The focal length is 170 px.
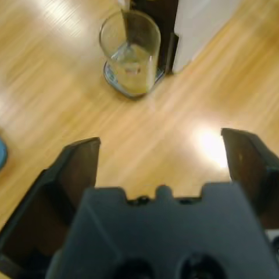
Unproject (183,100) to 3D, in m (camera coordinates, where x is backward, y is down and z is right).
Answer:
(-0.309, -0.070, 0.079)

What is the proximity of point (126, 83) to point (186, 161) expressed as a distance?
158mm

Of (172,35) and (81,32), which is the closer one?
(172,35)

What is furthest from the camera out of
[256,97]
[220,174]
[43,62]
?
[43,62]

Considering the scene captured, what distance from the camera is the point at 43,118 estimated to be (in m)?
0.32

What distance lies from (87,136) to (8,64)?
0.632 ft

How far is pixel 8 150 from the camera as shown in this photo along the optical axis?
308 mm

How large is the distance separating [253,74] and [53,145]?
38.1 centimetres

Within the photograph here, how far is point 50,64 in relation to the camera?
1.090ft

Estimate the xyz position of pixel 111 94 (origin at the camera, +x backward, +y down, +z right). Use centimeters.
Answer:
(-31.7, -7.9, -4.9)

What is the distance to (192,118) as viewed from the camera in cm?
30.2

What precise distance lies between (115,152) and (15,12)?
33.2 centimetres

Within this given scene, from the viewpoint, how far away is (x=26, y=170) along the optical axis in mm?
301

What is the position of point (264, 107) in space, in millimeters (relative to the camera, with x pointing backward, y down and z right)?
(-299, -60, 229)

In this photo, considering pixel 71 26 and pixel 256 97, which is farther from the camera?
pixel 71 26

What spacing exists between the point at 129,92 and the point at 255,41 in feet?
0.89

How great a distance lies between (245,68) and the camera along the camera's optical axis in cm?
31.4

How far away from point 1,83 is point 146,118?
26.1cm

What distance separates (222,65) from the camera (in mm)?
317

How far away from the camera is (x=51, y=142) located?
12.07 inches

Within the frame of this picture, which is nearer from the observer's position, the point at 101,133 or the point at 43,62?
the point at 101,133

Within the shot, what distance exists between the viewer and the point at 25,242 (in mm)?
63

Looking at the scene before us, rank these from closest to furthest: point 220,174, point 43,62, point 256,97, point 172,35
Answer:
point 172,35 → point 220,174 → point 256,97 → point 43,62
